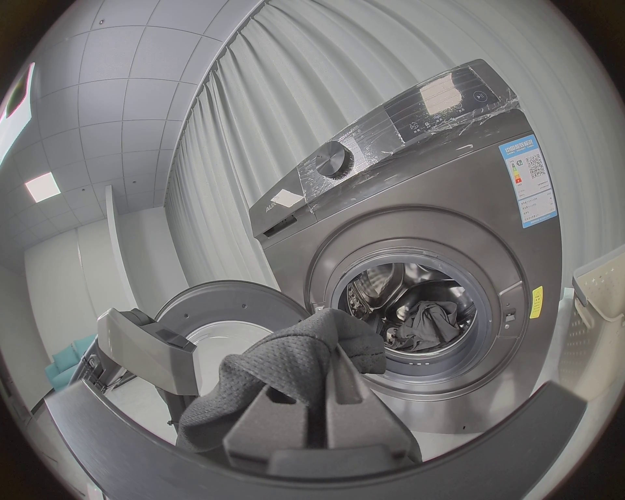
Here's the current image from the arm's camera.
what is distance of point 423,118 to the camera
I need it in cm.
=> 16.8 centimeters
Which is the far one, point 391,173 or point 172,273?
=> Point 172,273
What's the camera's distance to point 347,192, in cm?
=> 27.2 centimeters
